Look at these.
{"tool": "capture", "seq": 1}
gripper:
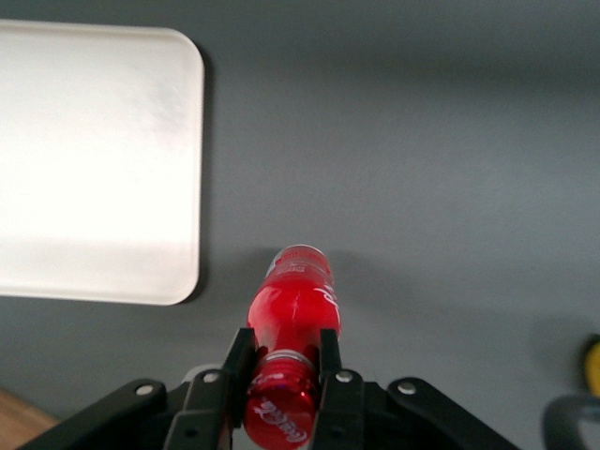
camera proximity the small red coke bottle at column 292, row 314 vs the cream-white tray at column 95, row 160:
The small red coke bottle
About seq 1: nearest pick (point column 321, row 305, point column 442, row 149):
Point column 321, row 305
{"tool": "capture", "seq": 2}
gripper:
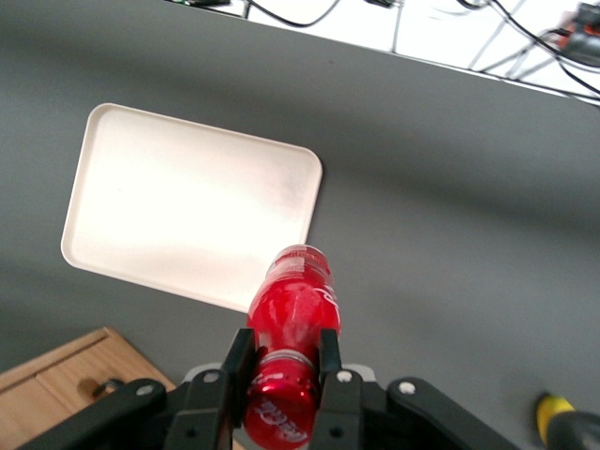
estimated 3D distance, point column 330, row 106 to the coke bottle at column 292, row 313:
45.7 cm
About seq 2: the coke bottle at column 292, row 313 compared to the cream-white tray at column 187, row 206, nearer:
The coke bottle
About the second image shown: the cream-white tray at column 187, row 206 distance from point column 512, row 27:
57.0 cm
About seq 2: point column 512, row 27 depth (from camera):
54.3 cm
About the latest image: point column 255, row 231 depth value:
56.8 cm
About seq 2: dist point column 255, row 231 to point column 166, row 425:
49.2 cm
